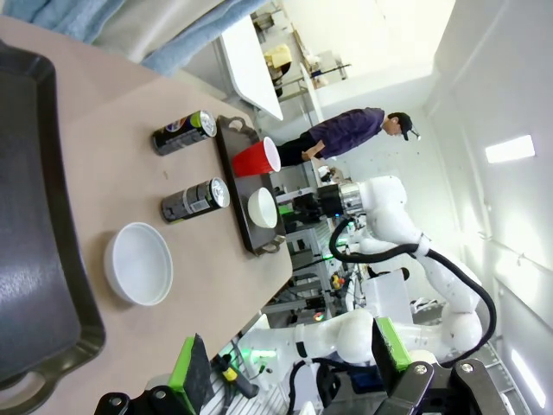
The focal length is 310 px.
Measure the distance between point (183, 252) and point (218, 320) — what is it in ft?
0.633

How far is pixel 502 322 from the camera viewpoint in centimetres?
360.7

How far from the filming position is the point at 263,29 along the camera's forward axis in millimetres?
3395

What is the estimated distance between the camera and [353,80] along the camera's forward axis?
422.8cm

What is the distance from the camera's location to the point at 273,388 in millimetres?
925

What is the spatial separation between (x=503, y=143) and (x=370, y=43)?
215.3cm

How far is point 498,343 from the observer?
144.30 inches

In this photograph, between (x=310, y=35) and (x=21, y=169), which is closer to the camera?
(x=21, y=169)

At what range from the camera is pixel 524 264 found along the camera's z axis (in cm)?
292.3

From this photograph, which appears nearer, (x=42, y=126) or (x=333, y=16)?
(x=42, y=126)

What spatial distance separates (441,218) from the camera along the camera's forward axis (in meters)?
4.810

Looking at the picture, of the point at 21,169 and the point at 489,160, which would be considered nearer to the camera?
the point at 21,169

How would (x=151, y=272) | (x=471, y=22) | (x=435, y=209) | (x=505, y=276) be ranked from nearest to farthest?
1. (x=151, y=272)
2. (x=471, y=22)
3. (x=505, y=276)
4. (x=435, y=209)

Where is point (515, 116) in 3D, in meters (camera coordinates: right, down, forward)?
(2.710, -1.080, 2.578)

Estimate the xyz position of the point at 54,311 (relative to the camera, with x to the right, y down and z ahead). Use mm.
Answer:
(-261, 118, 305)

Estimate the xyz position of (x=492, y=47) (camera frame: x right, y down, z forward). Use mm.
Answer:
(2516, -1890, 2537)

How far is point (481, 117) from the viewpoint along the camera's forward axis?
3.292 m

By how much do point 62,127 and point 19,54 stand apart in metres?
0.135

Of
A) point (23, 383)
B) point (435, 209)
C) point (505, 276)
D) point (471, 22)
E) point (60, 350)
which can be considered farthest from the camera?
point (435, 209)

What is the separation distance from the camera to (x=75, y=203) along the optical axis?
1.277 ft

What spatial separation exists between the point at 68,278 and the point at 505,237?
4.543 m

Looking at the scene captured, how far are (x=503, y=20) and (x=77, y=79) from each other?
3.683 metres

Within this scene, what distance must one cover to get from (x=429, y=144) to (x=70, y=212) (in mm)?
5515
